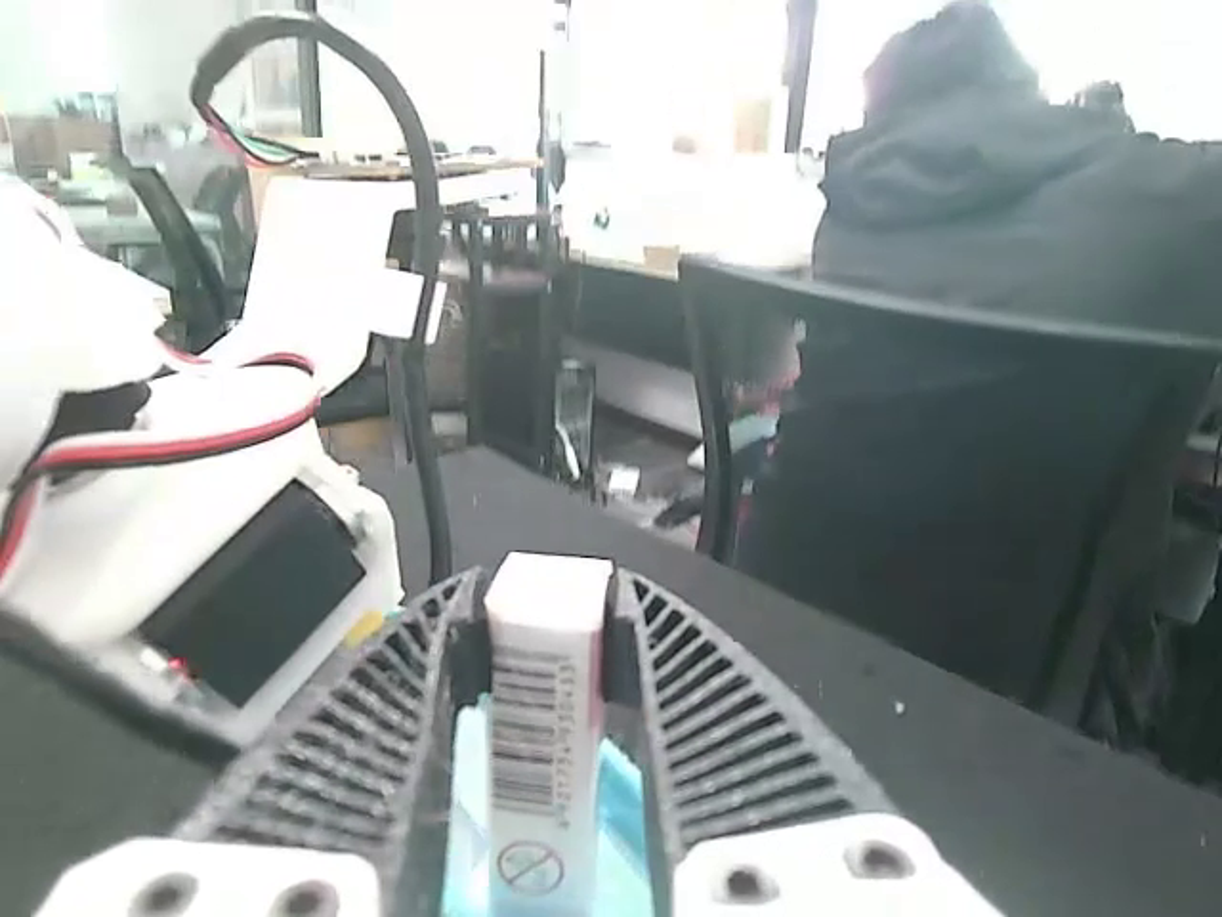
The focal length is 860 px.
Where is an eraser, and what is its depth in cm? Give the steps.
Position in the image: (548, 661)
Edges: (490, 732), (601, 739)
Size in the image = sqrt((601 - 490)^2 + (739 - 732)^2) = 111 px
Physical size: about 1.6 cm
Depth = focal length * physical size / size in the image = 860 * 1.6 / 111 = 12.4 cm
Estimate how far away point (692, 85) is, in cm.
266.8
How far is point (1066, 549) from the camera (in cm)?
64.6
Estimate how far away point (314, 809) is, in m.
0.081
